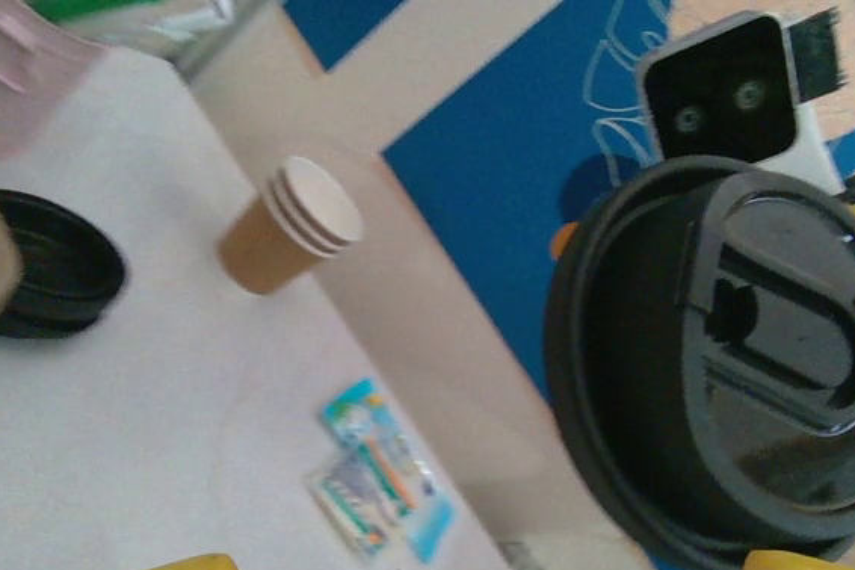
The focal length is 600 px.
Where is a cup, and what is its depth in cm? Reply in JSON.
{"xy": [302, 219], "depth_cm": 49.0}
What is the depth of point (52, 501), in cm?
31.3
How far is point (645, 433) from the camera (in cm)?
10.0
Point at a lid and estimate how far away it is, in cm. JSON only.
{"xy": [736, 371], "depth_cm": 10.1}
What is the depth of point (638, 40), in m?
0.62
